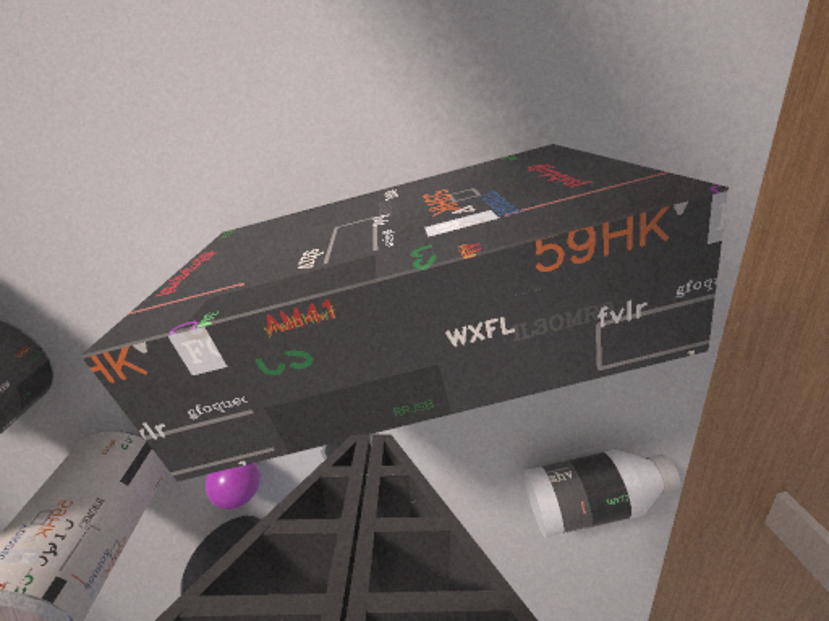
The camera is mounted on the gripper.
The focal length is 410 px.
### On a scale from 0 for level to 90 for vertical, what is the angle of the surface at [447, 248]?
90 deg

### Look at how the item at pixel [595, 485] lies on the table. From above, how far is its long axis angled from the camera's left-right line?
13 deg

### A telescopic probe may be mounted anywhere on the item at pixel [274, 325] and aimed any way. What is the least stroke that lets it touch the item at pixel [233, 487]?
122 mm

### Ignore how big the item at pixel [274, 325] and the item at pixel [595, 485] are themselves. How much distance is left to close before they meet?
196 mm

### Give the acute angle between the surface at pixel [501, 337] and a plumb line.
90 deg

